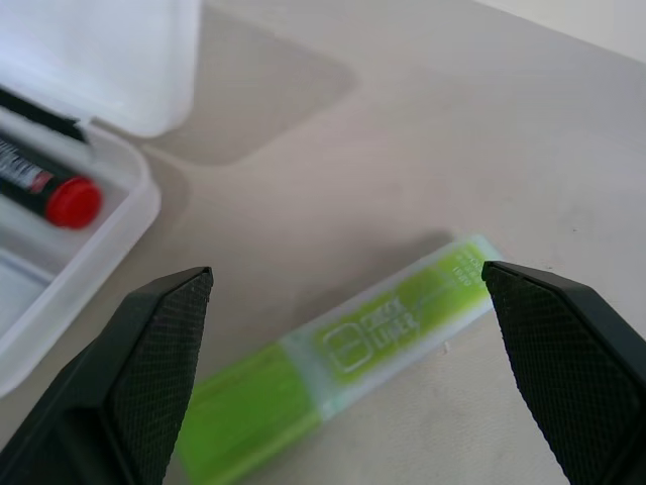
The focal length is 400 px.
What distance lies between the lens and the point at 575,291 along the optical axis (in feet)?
0.240

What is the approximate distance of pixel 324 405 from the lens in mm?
107

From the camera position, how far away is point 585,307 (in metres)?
0.069

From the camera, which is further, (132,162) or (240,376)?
(132,162)

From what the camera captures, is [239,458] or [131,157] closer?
[239,458]

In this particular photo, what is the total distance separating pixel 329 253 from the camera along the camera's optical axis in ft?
0.500

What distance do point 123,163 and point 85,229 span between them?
0.090 ft

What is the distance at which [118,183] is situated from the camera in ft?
0.477

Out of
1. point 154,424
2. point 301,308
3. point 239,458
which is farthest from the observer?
point 301,308

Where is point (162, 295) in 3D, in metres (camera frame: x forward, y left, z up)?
(0.074, 0.029, -0.010)

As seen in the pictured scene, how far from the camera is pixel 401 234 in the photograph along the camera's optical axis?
0.530 feet

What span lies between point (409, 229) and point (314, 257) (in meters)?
0.042

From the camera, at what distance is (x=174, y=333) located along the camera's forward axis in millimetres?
76

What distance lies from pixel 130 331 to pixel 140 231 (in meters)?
0.082

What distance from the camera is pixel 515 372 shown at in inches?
3.48

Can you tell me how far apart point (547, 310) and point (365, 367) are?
0.054 meters

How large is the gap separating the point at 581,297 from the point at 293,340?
72 millimetres

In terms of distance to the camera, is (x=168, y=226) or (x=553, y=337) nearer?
(x=553, y=337)

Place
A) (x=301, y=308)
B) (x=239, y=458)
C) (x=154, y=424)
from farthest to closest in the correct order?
(x=301, y=308) → (x=239, y=458) → (x=154, y=424)

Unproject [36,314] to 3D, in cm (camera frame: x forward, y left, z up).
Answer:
(11.0, 7.8, -2.1)

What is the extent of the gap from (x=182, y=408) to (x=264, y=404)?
3.0 cm

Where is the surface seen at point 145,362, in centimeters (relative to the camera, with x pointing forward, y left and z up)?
(6.4, 2.8, -2.0)

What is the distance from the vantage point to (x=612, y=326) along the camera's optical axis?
0.065 metres
